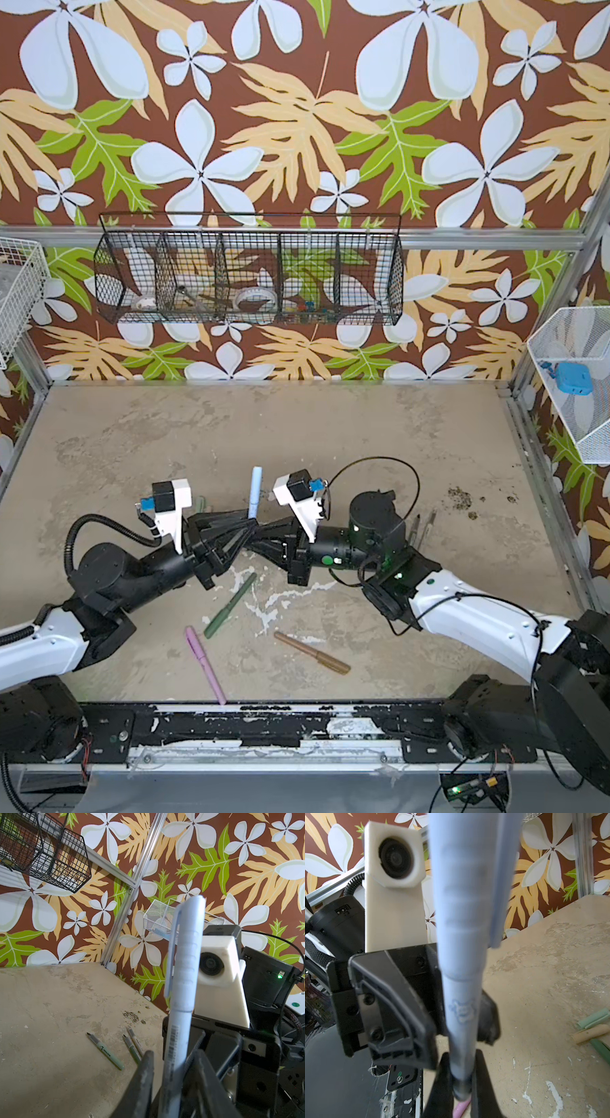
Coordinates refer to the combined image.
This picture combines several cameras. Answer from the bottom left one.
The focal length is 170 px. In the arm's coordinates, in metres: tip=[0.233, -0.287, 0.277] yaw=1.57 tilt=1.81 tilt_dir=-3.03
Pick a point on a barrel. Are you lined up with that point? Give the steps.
Barrel: at (174, 1045)
Spot straight below the gripper: (172, 1062)
Offset right in the image ~ -0.003 m
Offset up in the image ~ -0.003 m
Image right, in the arm's axes = (cos(yaw), sin(yaw)) = (cos(1.57), sin(1.57)) = (0.001, 1.000)
Image up, in the arm's axes = (-sin(yaw), cos(yaw)) = (-1.000, 0.001)
Move = offset right * image right + offset up * image up = -0.003 * (0.001, 1.000) + (-0.003) * (-1.000, 0.001) = (0.003, -0.003) m
Goal = tip + move = (0.233, -0.287) + (0.003, -0.003) = (0.236, -0.290) m
Length of the move = sqrt(0.003**2 + (-0.003)**2) = 0.004 m
Lined up (within 0.02 m)? 0.004 < 0.02, so yes
